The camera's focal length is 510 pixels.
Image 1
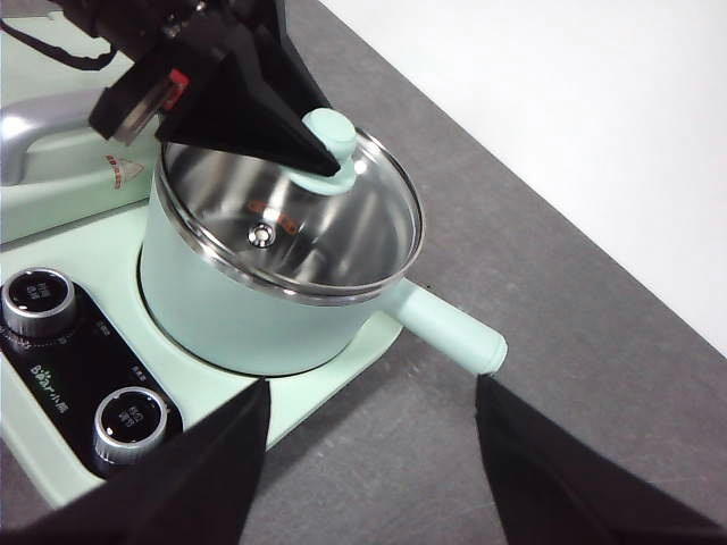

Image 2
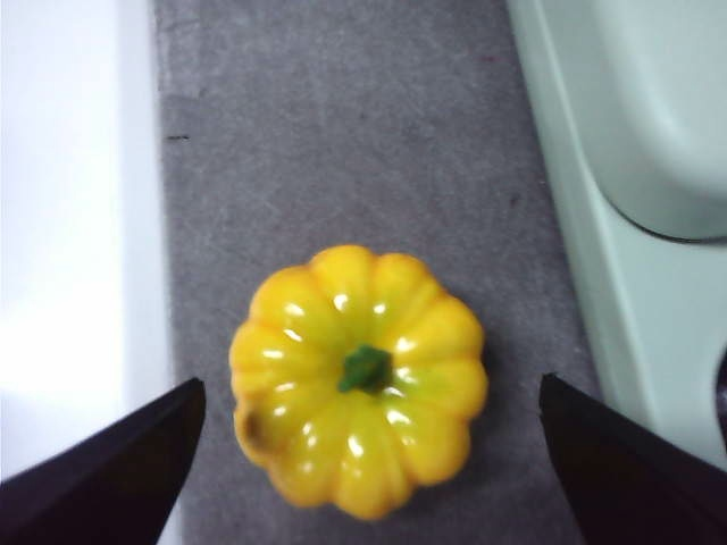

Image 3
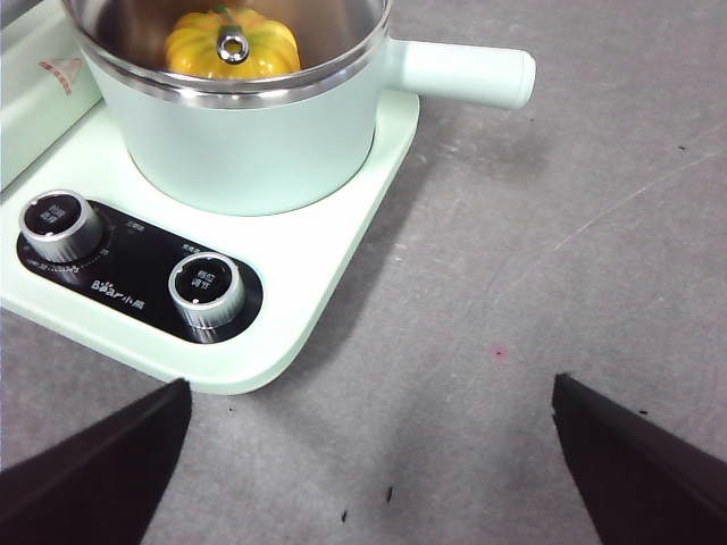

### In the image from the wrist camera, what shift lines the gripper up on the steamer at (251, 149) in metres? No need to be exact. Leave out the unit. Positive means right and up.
-0.06, 0.04

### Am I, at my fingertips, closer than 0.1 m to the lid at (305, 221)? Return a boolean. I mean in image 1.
False

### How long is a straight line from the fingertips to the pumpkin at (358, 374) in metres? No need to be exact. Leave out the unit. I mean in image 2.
0.01

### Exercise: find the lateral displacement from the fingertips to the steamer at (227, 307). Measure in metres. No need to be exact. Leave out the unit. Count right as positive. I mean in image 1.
-0.08

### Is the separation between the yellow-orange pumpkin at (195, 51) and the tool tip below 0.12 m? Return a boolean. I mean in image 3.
False

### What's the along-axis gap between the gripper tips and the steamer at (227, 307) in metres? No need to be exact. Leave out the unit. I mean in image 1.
0.14

